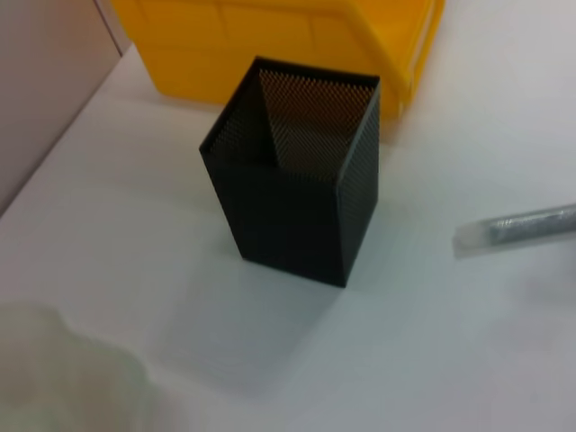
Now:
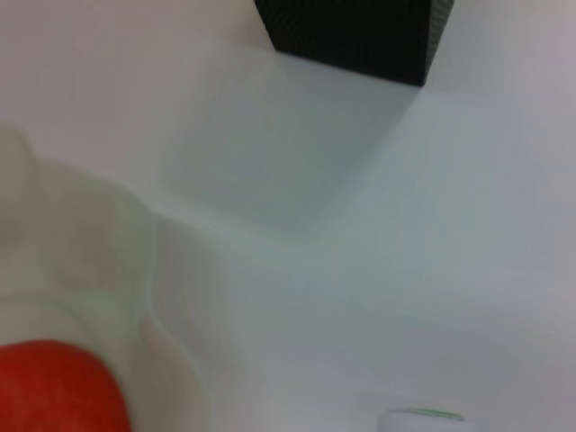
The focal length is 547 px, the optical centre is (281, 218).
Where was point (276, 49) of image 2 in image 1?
[243, 258]
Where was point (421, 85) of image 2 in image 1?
[344, 286]
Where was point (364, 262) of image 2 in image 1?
[302, 417]
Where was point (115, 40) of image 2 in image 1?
[125, 247]
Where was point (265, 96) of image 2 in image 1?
[233, 290]
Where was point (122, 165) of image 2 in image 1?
[118, 338]
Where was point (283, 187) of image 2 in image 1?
[243, 357]
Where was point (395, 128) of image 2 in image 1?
[326, 315]
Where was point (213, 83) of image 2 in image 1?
[195, 279]
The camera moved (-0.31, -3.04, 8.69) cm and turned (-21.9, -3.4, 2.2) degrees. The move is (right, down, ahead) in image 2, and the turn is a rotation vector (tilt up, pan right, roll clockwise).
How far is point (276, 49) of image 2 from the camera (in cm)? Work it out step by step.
Same point in image 1: (243, 258)
Lens distortion: small
With the camera's turn undone = (243, 258) rotated by (21.9, 3.4, -2.2) degrees = (272, 44)
Disparity in y = 44 - 49 = -5 px, too small to triangulate
Estimated depth ≈ 25.6 cm
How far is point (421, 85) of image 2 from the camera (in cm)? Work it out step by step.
Same point in image 1: (344, 286)
Lens distortion: small
With the camera's turn undone = (344, 286) rotated by (21.9, 3.4, -2.2) degrees = (378, 70)
Disparity in x = 378 - 421 = -43 px
Pixels from centre = 378 - 281 = 97 px
Depth = (focal length * move right - pixels from centre * move ahead) / disparity = (547 * (-0.31) - 97 * 8.69) / (-43) = (-169.57 - 842.93) / (-43) = -1012.5 / (-43) = 23.5 cm
